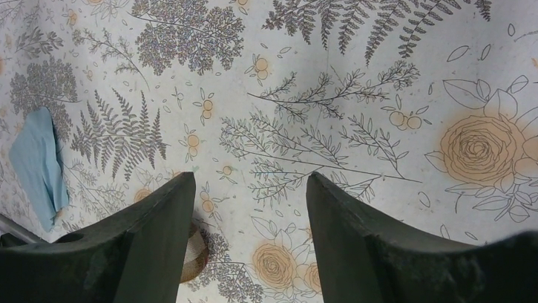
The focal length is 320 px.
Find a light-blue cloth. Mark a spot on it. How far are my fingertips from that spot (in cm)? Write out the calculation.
Where the fingertips would meet: at (249, 178), depth ~ 14.9 cm
Light-blue cloth: at (32, 151), depth ~ 42.9 cm
Forward = object depth - fingertip depth = 42.9 - 14.9 = 28.0 cm
Right of the fingertips ~ -29.4 cm
Down from the fingertips ~ -0.1 cm
Straight-line distance = sqrt(forward**2 + right**2 + down**2) = sqrt(28.0**2 + (-29.4)**2 + (-0.1)**2) = 40.6 cm
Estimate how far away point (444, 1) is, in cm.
18.5
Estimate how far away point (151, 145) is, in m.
0.319
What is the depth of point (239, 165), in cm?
27.0
